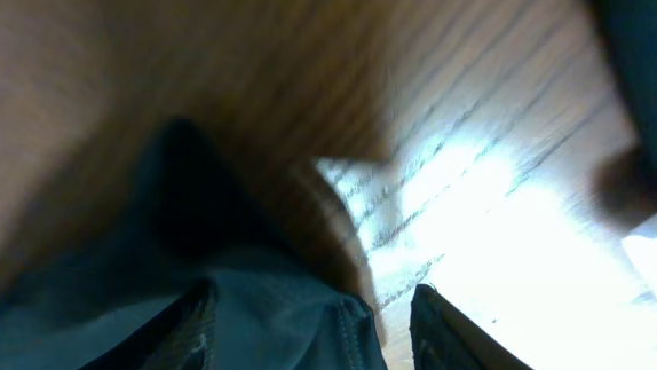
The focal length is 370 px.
What's the depth to pixel [143, 48]? In cm, please. No need to be exact.
8 centimetres
Estimate the camera's range to pixel [364, 54]. In cm, please. No need to be exact.
8 centimetres
Is the separation between pixel [430, 338] and the camera under 11 centimetres?
yes
Which one is farther, camera-wise: pixel [498, 21] or pixel [582, 313]?
pixel [582, 313]
Where along the depth axis is pixel [33, 281], counting from the camera? In cm, please. No need to be exact.
12 centimetres
